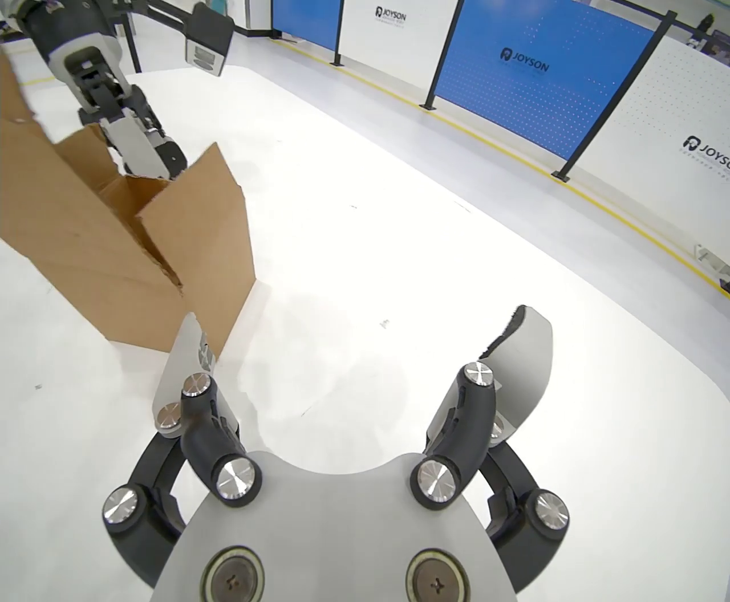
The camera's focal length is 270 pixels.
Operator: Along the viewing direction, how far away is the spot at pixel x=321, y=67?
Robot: around 3.017 metres
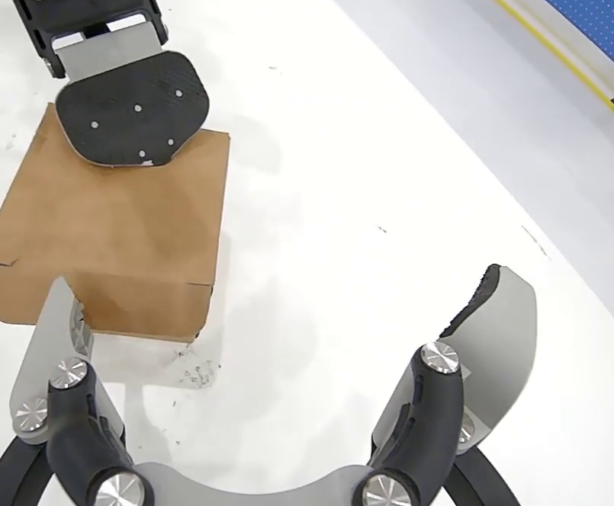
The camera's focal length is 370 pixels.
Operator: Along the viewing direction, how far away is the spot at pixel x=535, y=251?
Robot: around 0.324 metres
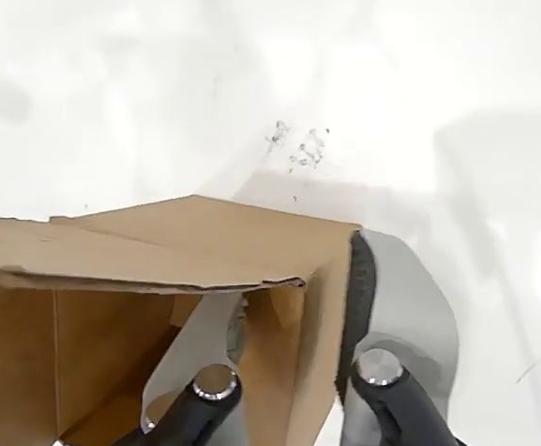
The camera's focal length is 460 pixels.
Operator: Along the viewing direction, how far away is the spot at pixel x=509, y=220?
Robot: around 0.159 metres
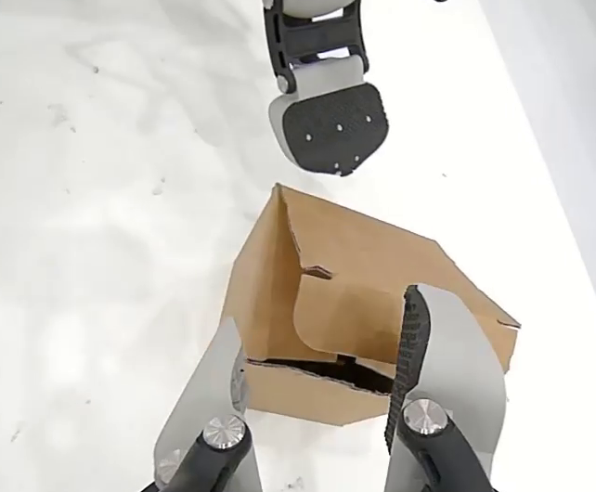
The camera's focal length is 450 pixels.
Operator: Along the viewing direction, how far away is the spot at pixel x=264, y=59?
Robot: around 0.346 metres
